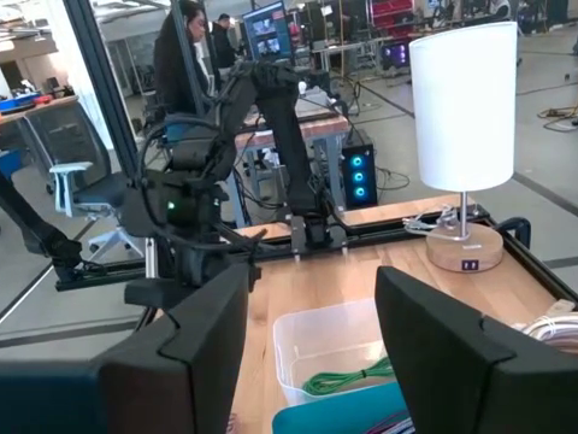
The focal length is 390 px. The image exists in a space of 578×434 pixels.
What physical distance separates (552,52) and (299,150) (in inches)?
249.89

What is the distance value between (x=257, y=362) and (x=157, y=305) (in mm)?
256

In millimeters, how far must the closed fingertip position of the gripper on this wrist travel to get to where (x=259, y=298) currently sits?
690

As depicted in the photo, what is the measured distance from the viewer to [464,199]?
2.442 feet

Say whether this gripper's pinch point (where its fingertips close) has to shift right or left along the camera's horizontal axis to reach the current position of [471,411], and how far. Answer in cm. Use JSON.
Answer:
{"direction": "right", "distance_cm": 2.3}

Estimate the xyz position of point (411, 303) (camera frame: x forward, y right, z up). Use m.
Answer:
(0.084, 0.026, -0.018)

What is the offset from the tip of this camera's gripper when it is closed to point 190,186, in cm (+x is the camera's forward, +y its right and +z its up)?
(36.2, -12.6, 5.5)

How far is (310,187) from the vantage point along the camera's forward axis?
796 millimetres

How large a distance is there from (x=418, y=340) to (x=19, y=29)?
5.953m

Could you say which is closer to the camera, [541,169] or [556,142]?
[541,169]

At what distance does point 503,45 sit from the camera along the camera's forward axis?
0.572 m

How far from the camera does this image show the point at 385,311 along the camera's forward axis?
99 mm

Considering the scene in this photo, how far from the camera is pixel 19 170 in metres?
4.784

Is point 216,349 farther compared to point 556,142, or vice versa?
point 556,142

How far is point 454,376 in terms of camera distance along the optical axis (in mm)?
69

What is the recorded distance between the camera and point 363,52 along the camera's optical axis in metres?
5.393

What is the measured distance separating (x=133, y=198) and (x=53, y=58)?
5.512 meters

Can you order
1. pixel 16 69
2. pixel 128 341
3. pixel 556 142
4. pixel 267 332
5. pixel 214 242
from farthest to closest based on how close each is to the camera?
pixel 16 69, pixel 556 142, pixel 267 332, pixel 214 242, pixel 128 341

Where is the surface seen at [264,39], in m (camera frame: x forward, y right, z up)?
(3.201, -0.204, 1.459)

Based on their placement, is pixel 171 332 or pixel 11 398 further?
pixel 171 332

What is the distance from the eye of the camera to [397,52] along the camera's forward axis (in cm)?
546.9

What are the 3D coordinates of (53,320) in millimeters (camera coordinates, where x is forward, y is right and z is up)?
(2310, -1420, -621)

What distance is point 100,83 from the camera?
0.745m

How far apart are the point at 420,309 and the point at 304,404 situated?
1.432ft

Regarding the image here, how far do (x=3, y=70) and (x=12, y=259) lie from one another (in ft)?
8.994

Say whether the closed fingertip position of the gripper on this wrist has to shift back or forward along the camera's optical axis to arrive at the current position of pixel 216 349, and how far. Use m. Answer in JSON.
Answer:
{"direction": "back", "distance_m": 0.037}

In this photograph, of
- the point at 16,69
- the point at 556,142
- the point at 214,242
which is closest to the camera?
the point at 214,242
